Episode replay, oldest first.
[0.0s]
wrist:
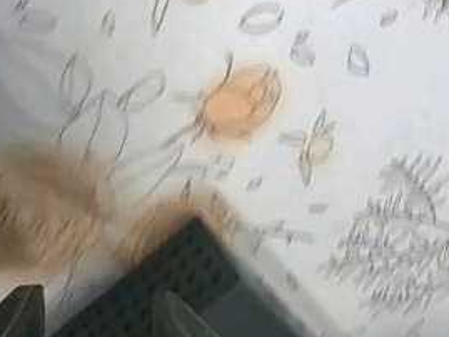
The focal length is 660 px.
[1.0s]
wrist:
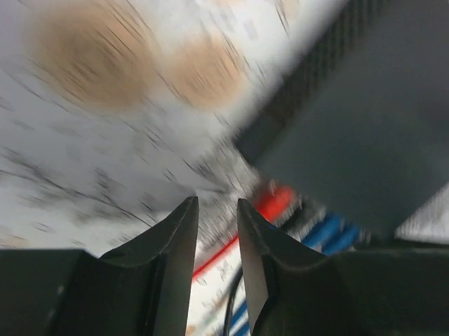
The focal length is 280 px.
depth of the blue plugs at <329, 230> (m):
0.187
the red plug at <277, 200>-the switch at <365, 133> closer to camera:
switch
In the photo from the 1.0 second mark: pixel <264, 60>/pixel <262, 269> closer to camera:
pixel <262, 269>
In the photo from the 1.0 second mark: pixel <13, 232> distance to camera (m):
0.122
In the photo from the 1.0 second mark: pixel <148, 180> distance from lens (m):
0.132
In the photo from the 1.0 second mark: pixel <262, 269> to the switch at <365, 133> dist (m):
0.104
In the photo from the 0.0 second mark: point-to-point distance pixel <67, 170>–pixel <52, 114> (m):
0.015
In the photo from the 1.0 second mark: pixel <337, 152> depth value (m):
0.137
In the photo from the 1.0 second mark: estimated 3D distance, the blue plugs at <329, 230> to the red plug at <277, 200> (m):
0.051
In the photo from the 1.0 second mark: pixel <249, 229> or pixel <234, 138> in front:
pixel <249, 229>
